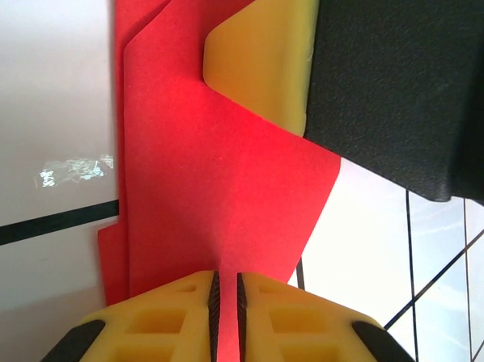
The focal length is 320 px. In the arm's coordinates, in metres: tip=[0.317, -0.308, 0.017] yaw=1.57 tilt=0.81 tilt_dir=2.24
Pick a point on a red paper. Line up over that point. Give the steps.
Red paper: pixel (226, 190)
Going straight down, the gripper lands at: (213, 279)
Offset right in the picture ≈ 0.004 m
Offset up in the picture ≈ 0.028 m
Picture right, in the arm's axes = (cos(yaw), sin(yaw)) = (cos(1.57), sin(1.57)) = (0.001, 1.000)
Picture up, in the arm's axes = (-sin(yaw), cos(yaw)) = (-1.000, 0.001)
Move = offset right · picture right + offset up · picture up = 0.004 · (0.001, 1.000) + 0.028 · (-1.000, 0.001) = (-0.028, 0.004) m
New position = tip + move = (0.317, -0.308) + (-0.028, 0.004) = (0.289, -0.304) m
Distance to move = √((-0.028)² + 0.004²) = 0.028 m
Lined up before moving (within 0.02 m)? 0.028 ≥ 0.02, so no
